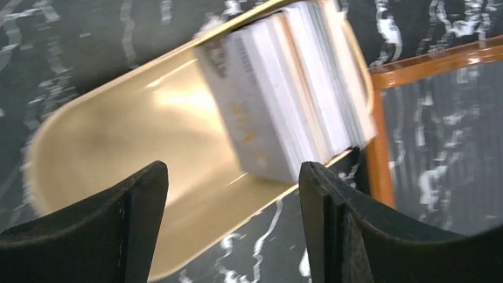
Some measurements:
From the fingertips, the distance to the beige tray at (152, 114) comes to 8cm.
